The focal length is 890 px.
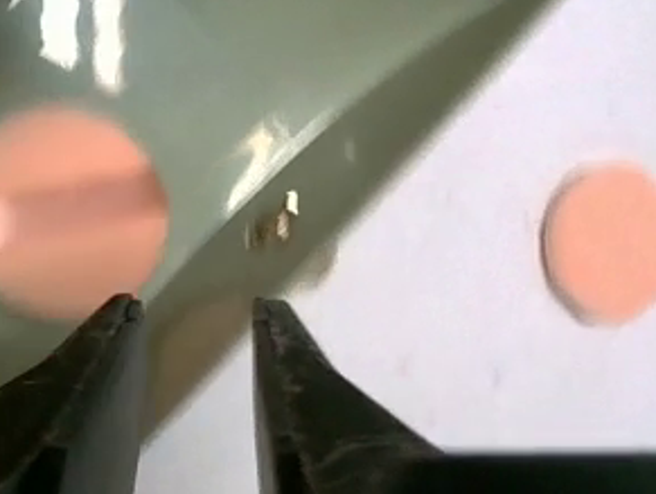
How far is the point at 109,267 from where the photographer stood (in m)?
0.24

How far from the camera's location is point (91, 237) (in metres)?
0.23

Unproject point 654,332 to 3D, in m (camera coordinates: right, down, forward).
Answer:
(0.129, 0.034, 0.368)

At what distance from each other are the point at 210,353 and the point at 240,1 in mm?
128

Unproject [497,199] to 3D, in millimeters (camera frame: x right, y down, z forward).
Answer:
(61, -18, 333)

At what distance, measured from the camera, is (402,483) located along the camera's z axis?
35mm

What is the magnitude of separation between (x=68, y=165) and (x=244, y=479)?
12.5cm

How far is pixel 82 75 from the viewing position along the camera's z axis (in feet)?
0.86

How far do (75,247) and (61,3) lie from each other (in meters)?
0.08

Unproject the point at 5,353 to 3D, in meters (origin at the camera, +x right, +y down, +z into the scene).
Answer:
(-0.088, 0.029, 0.234)

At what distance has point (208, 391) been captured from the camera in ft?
0.95

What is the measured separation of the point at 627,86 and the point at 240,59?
0.16 meters

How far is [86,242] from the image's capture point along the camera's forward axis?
232mm

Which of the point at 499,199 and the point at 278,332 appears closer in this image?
the point at 278,332

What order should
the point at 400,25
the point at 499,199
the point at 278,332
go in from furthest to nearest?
the point at 499,199 → the point at 400,25 → the point at 278,332

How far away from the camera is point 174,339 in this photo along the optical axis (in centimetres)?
22.0

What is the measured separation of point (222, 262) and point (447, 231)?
0.10m

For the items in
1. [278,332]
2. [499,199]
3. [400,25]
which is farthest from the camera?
[499,199]

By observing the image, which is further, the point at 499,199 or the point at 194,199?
the point at 499,199

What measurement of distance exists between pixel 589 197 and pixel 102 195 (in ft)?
0.63

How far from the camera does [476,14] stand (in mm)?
253

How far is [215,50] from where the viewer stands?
27.9cm
